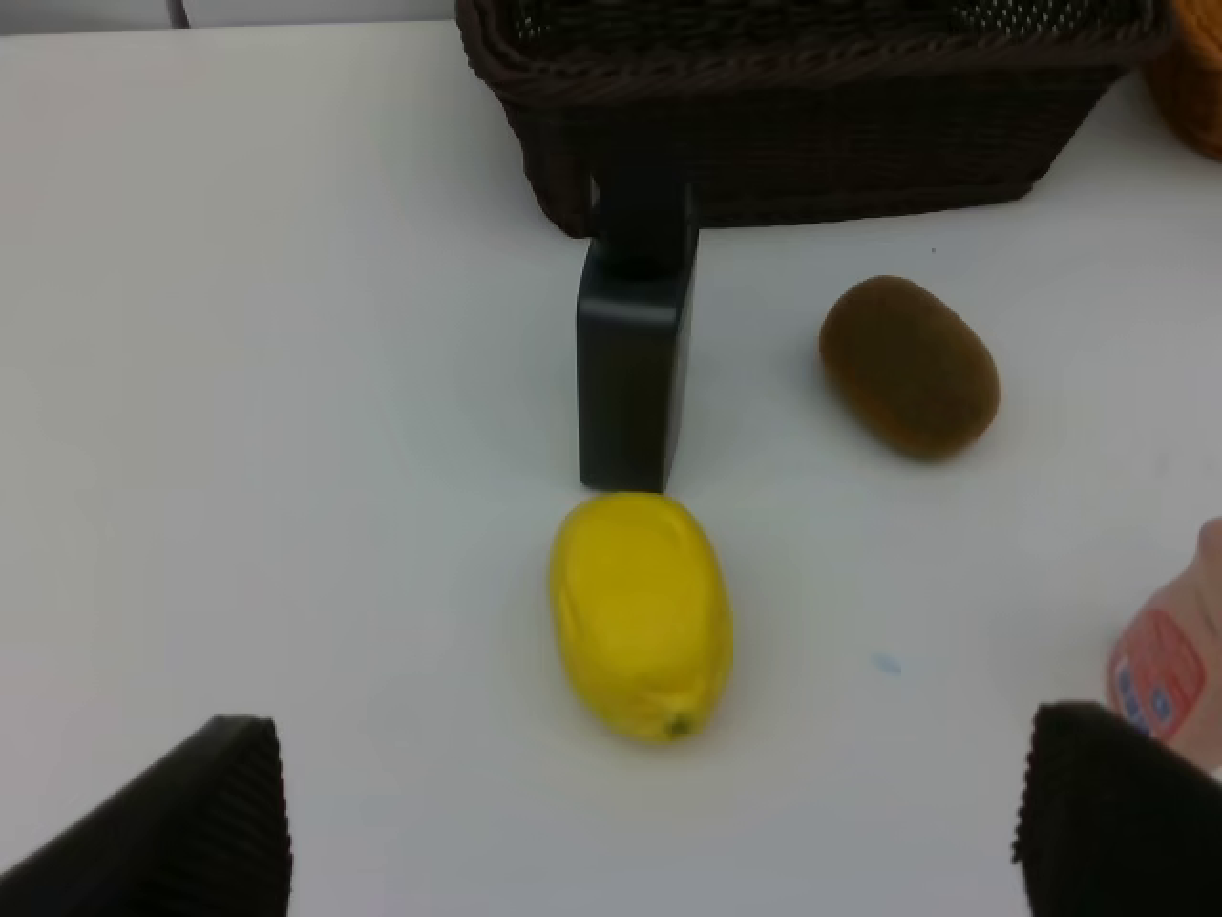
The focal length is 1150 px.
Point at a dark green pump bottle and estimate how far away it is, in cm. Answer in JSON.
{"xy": [634, 362], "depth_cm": 36.7}
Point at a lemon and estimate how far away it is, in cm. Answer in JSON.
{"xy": [642, 614], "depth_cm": 36.3}
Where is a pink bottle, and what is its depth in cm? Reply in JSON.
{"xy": [1167, 671], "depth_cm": 35.9}
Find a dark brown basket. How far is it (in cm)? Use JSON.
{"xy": [802, 113], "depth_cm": 47.1}
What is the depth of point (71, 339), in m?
0.477
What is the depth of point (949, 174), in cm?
51.8
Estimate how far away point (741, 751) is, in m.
0.380
